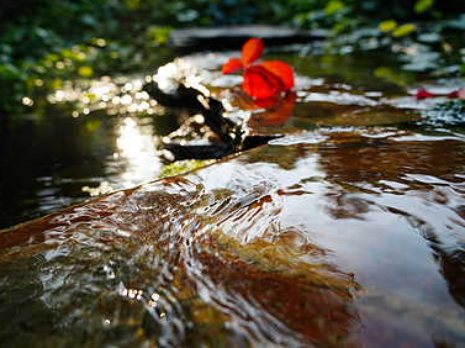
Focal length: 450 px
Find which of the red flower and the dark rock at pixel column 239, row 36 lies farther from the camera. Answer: The dark rock
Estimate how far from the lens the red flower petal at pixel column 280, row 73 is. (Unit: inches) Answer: 15.1 inches
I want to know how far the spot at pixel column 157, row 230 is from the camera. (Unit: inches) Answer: 8.0 inches
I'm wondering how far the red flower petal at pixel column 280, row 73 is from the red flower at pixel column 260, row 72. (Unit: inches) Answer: 0.7 inches
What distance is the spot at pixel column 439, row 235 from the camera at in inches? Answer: 7.3 inches
